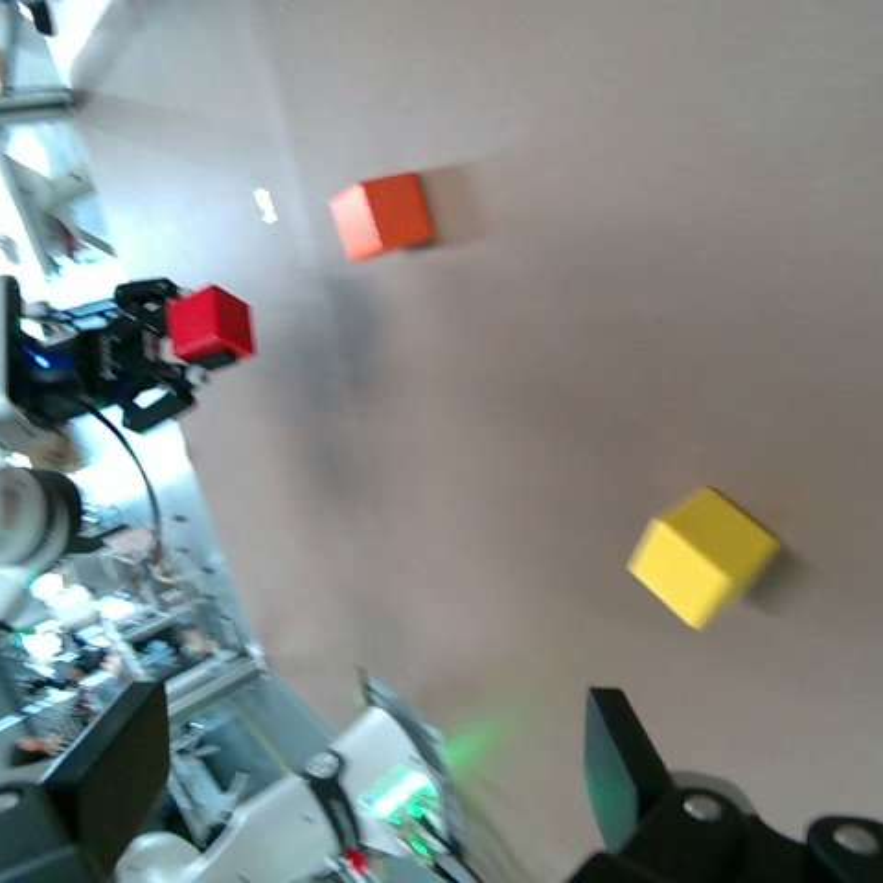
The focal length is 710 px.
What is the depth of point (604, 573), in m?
0.510
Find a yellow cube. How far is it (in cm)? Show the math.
Location: (703, 552)
Edges: (660, 599), (742, 510)
Span in pixels = √((742 - 660)² + (599 - 510)²) = 121 px
True span ≈ 6.7 cm
Depth = focal length × true span / span in pixels = 710 × 6.7 / 121 = 39.3 cm
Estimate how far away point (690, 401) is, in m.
0.397
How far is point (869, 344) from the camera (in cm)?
30.9
